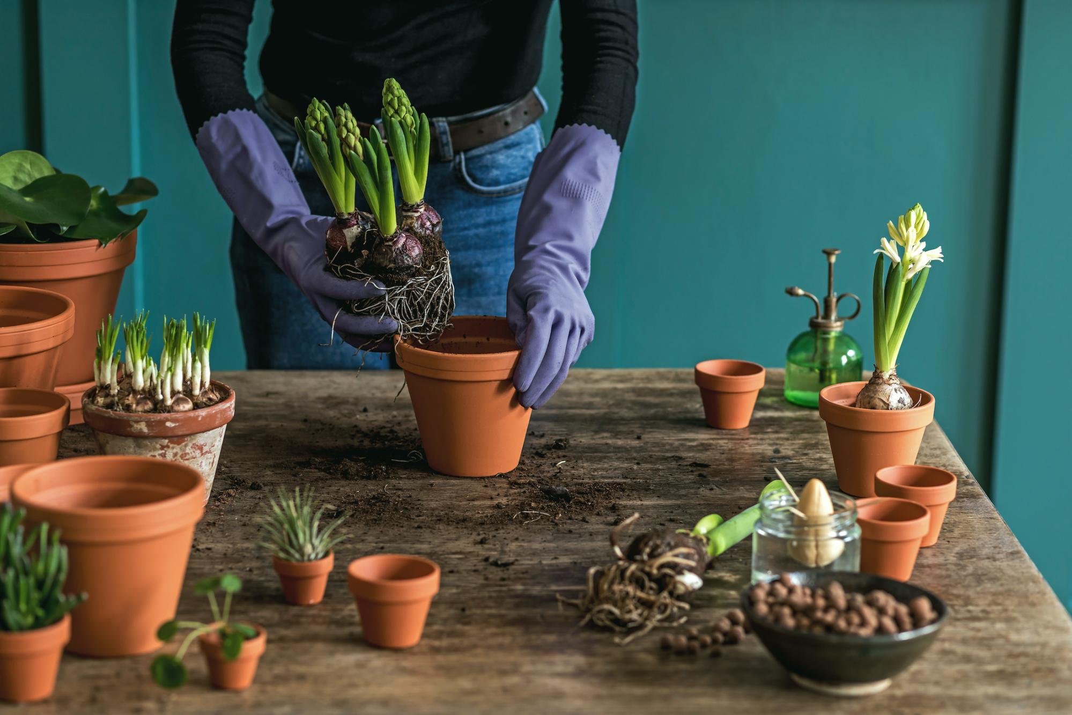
**Question:** How long is the purple rubber glove at (557, 257) from one end to the other in feet? Don't use digits.
**Answer:** One foot

**Question:** i wonder if the small terracotta pot at (118, 543) is wider than 0.7 feet
Reply YES or NO.
**Answer:** NO

**Question:** narrower than 0.5 feet, the green glass bottle? Reply YES or NO.
**Answer:** YES

**Question:** Measure the straight-line distance from the dark ceramic bowl at (848, 649) to the green glass bottle at (822, 346). Report lengths in feet. Don't use digits.
**Answer:** Two feet

